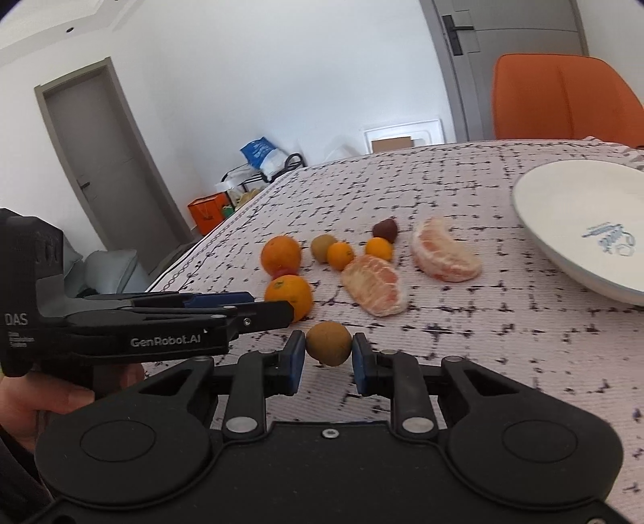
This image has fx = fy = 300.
Prompt: Can you measure the spot at pixel (269, 316) to the spot at pixel (467, 101)? Answer in m. Return JSON.
Response: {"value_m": 1.64}

Prompt: what depth is the spot at pixel (467, 101) at
Answer in m. Return JSON.
Response: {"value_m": 1.31}

Prompt: Estimate the camera's range to the spot at pixel (196, 349). Answer in m. Return JSON.
Response: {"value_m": 0.13}

Prompt: Check whether the spot at pixel (345, 104) lies at a greater depth than the spot at pixel (209, 227). Return JSON.
Response: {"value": false}

Prompt: How far does the camera sit from the spot at pixel (485, 466)? Answer in m. Return JSON.
Response: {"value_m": 0.04}

Prompt: how far away is the spot at pixel (150, 190) from the camera in this shot
Answer in m. Return JSON.
Response: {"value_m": 2.33}

Prompt: Along the viewing direction, how far away is the spot at pixel (269, 316)? Answer in m. Return JSON.
Response: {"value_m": 0.18}

